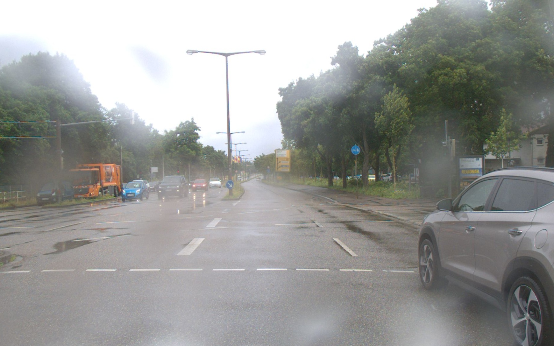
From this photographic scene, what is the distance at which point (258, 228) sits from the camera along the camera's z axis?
1508 centimetres

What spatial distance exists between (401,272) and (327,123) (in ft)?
114

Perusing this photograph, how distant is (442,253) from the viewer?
22.6ft

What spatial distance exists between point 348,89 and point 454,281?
3662 cm

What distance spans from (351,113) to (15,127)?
140ft

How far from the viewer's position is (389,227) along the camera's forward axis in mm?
14786

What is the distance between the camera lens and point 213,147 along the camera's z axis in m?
36.2

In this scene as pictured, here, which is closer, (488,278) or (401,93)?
(488,278)

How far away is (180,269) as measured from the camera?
837cm

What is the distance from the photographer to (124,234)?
13.0 meters

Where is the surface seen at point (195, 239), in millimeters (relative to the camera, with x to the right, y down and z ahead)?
(-1933, 1504, 12176)

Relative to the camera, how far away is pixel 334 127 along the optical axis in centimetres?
4321

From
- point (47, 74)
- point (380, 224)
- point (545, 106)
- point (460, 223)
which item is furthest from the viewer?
point (47, 74)

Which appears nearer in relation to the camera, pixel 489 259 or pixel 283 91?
pixel 489 259

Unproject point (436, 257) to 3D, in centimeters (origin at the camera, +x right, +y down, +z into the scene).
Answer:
(219, 110, 705)

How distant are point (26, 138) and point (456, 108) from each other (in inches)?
1974

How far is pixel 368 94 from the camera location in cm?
4044

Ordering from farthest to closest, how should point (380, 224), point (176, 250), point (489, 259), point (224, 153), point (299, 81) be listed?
point (299, 81) → point (224, 153) → point (380, 224) → point (176, 250) → point (489, 259)

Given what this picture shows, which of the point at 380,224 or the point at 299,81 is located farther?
the point at 299,81

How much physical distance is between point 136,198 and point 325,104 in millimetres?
20998

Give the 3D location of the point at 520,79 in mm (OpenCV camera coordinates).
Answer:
(21619, -7932, 45947)

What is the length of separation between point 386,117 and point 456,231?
97.7 feet

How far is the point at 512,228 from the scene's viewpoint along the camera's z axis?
5043 millimetres
